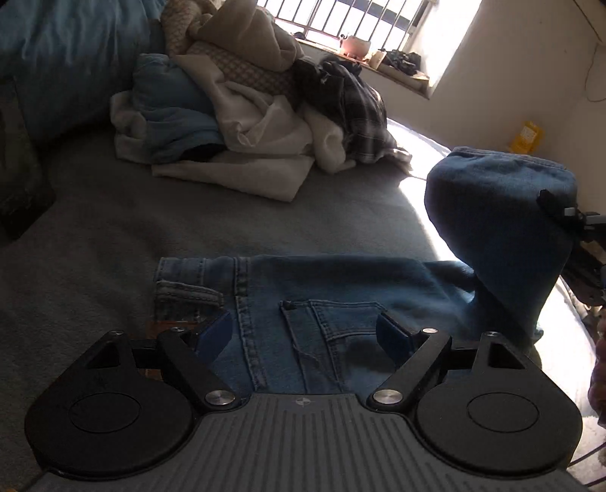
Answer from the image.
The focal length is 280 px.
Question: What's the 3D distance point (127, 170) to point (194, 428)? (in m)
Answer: 0.339m

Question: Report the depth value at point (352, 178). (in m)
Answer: 0.469m

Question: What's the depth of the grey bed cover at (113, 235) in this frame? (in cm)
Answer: 22.8cm

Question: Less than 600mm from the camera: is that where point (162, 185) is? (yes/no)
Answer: Yes

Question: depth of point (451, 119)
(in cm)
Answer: 155.7cm

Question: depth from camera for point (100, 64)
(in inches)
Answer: 9.7in

